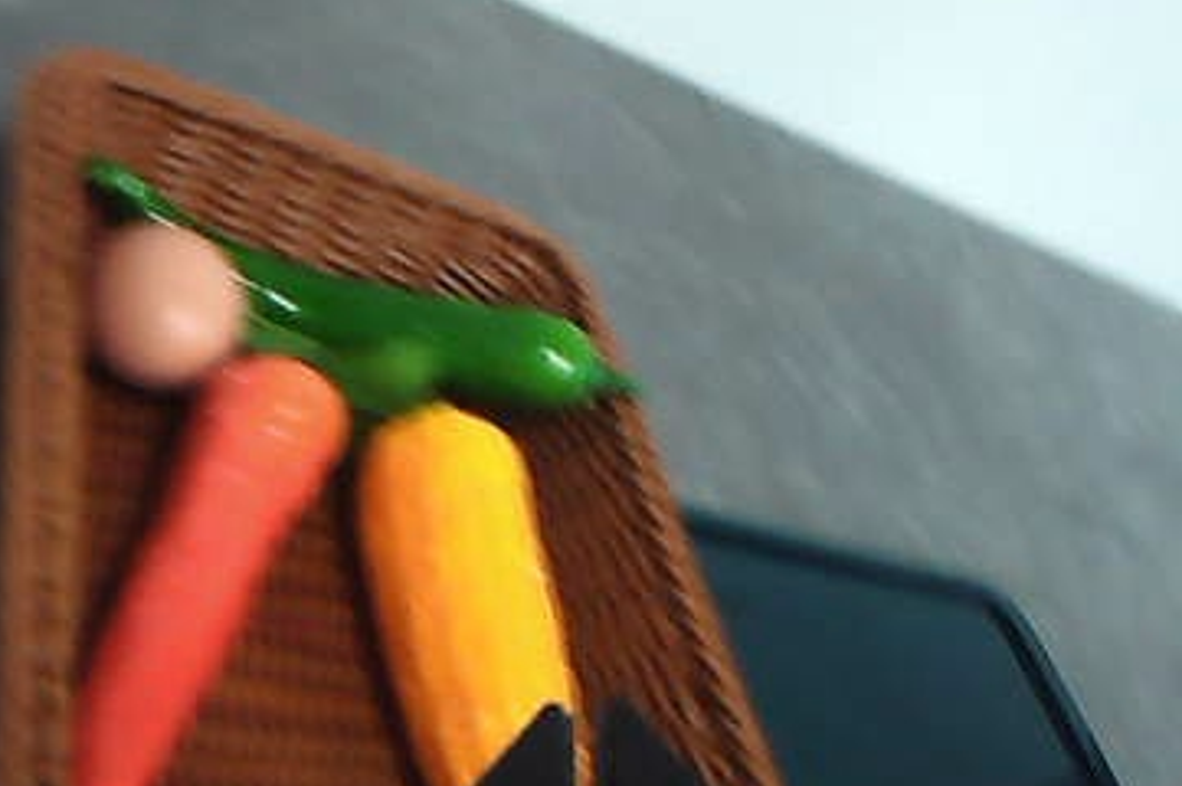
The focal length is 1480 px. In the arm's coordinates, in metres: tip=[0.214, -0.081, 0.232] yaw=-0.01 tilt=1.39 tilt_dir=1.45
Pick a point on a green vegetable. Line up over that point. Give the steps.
Green vegetable: pixel (397, 338)
Where the gripper would land: below the image
Gap right in the image ≈ 0.022 m
Gap up in the image ≈ 0.298 m
Image right, in the arm's axes = (cos(yaw), sin(yaw)) = (cos(-0.01), sin(-0.01)) = (1.000, -0.010)
Image up, in the arm's axes = (-sin(yaw), cos(yaw)) = (0.010, 1.000)
Move = gap right × image right + gap up × image up = 0.022 × (1.000, -0.010) + 0.298 × (0.010, 1.000) = (0.025, 0.298) m
Target = tip + move = (0.214, -0.081) + (0.025, 0.298) = (0.239, 0.217) m
Length of the move = √(0.025² + 0.298²) = 0.299 m
Lined up before the move (within 0.02 m)? 0.299 ≥ 0.02, so no
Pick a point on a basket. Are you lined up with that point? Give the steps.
Basket: pixel (57, 578)
Where the gripper would land: below the image
Gap right in the image ≈ -0.038 m
Gap up in the image ≈ 0.141 m
Image right, in the arm's axes = (cos(yaw), sin(yaw)) = (cos(-0.01), sin(-0.01)) = (1.000, -0.010)
Image up, in the arm's axes = (-sin(yaw), cos(yaw)) = (0.010, 1.000)
Move = gap right × image right + gap up × image up = -0.038 × (1.000, -0.010) + 0.141 × (0.010, 1.000) = (-0.037, 0.141) m
Target = tip + move = (0.214, -0.081) + (-0.037, 0.141) = (0.177, 0.060) m
Length of the move = √((-0.037)² + 0.141²) = 0.146 m
Lined up (within 0.02 m)? 0.146 ≥ 0.02, so no
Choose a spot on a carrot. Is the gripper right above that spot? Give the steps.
Carrot: pixel (201, 578)
Where the gripper would land: below the image
Gap right in the image ≈ -0.008 m
Gap up in the image ≈ 0.182 m
Image right, in the arm's axes = (cos(yaw), sin(yaw)) = (cos(-0.01), sin(-0.01)) = (1.000, -0.010)
Image up, in the arm's axes = (-sin(yaw), cos(yaw)) = (0.010, 1.000)
Move = gap right × image right + gap up × image up = -0.008 × (1.000, -0.010) + 0.182 × (0.010, 1.000) = (-0.006, 0.182) m
Target = tip + move = (0.214, -0.081) + (-0.006, 0.182) = (0.208, 0.101) m
Length of the move = √((-0.006)² + 0.182²) = 0.182 m
Lined up (within 0.02 m)? 0.182 ≥ 0.02, so no
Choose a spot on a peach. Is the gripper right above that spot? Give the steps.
Peach: pixel (168, 302)
Where the gripper would land: below the image
Gap right in the image ≈ -0.042 m
Gap up in the image ≈ 0.263 m
Image right, in the arm's axes = (cos(yaw), sin(yaw)) = (cos(-0.01), sin(-0.01)) = (1.000, -0.010)
Image up, in the arm's axes = (-sin(yaw), cos(yaw)) = (0.010, 1.000)
Move = gap right × image right + gap up × image up = -0.042 × (1.000, -0.010) + 0.263 × (0.010, 1.000) = (-0.039, 0.263) m
Target = tip + move = (0.214, -0.081) + (-0.039, 0.263) = (0.175, 0.182) m
Length of the move = √((-0.039)² + 0.263²) = 0.266 m
Lined up (within 0.02 m)? 0.266 ≥ 0.02, so no
